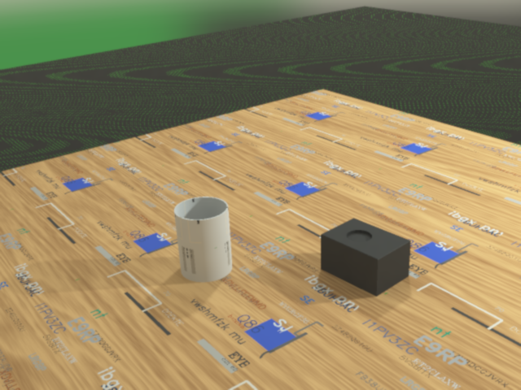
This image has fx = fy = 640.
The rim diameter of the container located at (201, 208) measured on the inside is 2 inches.
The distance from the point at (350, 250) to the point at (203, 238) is 5 inches.
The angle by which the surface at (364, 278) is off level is 90°.
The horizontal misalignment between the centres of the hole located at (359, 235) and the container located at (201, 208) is 5 inches.
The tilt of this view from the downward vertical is 65°.
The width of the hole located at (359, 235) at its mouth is 1 inch.
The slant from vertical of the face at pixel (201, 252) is 0°.
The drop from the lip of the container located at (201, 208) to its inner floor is 2 inches.
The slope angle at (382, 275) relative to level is 90°.
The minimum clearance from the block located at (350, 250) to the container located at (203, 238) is 3 inches.
